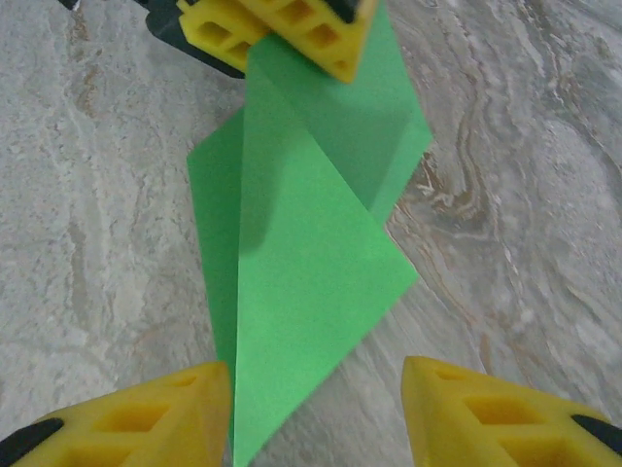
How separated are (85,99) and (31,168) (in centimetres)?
4.5

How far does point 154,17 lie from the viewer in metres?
0.12

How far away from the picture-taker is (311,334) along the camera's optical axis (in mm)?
132

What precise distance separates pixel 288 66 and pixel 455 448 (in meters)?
0.12

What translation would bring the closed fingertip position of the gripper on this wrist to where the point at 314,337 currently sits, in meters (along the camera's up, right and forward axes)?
(0.000, 0.000, 0.039)

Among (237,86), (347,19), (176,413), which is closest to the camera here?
(176,413)

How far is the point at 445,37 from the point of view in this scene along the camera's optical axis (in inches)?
10.80

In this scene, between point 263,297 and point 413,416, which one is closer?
point 413,416

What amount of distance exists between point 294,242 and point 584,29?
1.171 feet

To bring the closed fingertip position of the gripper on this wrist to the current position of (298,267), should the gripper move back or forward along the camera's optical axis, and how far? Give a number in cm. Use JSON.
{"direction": "forward", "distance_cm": 3.4}

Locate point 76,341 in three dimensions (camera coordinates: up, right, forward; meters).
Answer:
(-0.039, -0.086, 0.136)

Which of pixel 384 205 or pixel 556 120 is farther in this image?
pixel 556 120

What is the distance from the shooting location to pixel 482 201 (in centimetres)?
20.7

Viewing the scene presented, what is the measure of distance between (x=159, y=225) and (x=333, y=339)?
89 mm

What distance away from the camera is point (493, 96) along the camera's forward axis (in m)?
0.25

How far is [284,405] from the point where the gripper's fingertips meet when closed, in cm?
4.5

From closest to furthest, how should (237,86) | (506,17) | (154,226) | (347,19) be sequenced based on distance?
(347,19) < (154,226) < (237,86) < (506,17)

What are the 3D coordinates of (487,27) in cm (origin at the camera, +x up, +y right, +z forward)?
(16.0, 13.6, 29.2)

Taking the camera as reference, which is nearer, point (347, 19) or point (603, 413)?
point (347, 19)

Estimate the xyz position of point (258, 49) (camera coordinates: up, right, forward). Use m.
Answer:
(0.058, -0.017, 0.119)

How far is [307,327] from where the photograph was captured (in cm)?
13.0

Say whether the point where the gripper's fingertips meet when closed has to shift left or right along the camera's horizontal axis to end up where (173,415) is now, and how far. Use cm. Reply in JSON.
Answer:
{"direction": "left", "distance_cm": 2.5}

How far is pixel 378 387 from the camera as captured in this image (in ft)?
0.49

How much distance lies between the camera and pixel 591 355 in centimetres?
17.6

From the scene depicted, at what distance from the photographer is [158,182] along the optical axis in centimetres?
17.3

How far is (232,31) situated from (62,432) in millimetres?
113

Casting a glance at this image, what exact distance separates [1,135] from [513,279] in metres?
0.25
